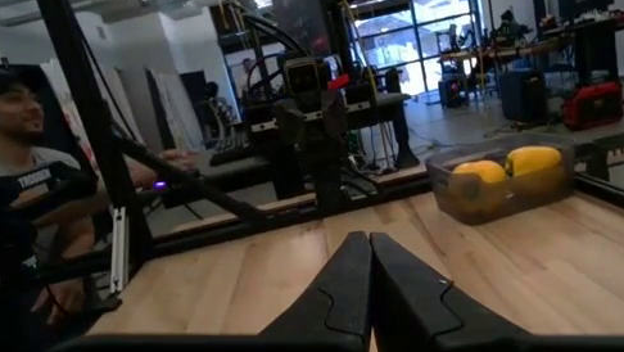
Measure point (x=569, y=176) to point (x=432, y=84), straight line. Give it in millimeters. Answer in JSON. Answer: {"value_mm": 5148}
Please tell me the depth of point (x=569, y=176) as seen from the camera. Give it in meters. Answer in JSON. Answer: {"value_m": 0.584}
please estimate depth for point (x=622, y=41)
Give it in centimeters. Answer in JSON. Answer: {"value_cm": 429.1}
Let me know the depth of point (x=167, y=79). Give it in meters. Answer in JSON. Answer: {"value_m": 5.434}
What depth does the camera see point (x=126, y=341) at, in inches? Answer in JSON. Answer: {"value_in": 1.4}
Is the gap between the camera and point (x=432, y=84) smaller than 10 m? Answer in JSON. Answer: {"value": true}
